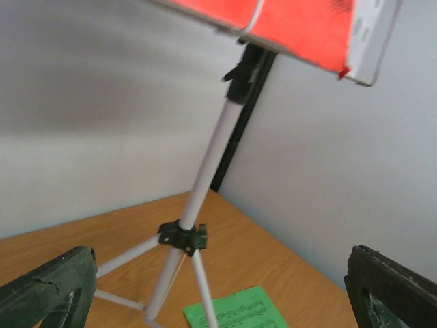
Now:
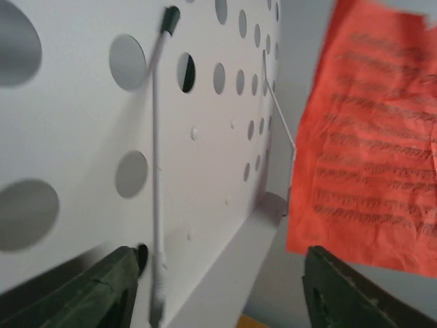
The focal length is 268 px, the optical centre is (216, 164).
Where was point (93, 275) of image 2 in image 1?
on the gripper
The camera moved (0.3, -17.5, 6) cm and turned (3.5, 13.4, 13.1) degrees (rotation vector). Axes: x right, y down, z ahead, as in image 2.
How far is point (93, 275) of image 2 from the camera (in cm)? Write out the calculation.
In image 1: it moves with the camera, so can't triangulate
Depth ≈ 7.0 cm
